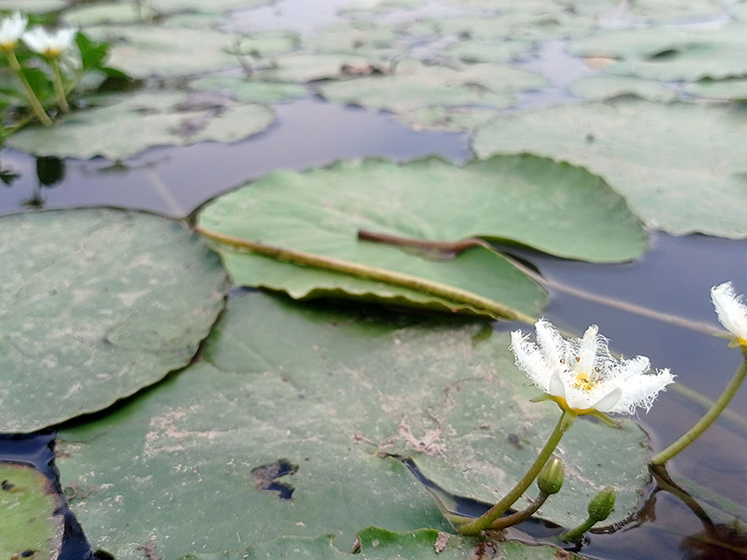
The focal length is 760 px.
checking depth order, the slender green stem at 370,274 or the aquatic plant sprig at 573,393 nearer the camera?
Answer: aquatic plant sprig
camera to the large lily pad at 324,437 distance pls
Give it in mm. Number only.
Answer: 160
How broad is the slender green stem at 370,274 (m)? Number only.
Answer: 0.003
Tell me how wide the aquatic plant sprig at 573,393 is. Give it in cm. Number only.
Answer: 2.1
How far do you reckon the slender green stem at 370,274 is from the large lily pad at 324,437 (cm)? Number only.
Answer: 5.0
